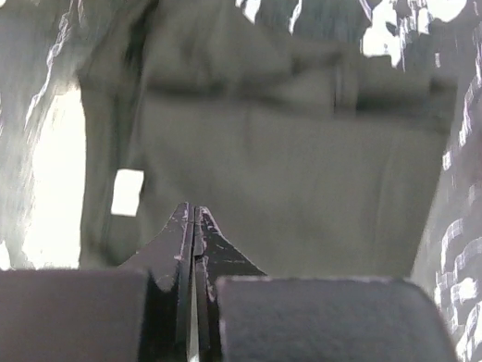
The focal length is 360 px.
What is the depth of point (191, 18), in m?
0.230
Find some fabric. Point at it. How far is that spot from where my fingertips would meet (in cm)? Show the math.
Where the fingertips would meet: pixel (195, 216), depth ≈ 14.9 cm
Fabric: pixel (308, 144), depth ≈ 26.1 cm
Forward = object depth - fingertip depth = 26.1 - 14.9 = 11.2 cm
Right of the fingertips ≈ 8.0 cm
Down from the fingertips ≈ -3.7 cm
Total distance = √(forward² + right² + down²) = √(11.2² + 8.0² + (-3.7)²) = 14.3 cm
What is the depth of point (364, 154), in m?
0.264
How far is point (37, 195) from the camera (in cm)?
25.7
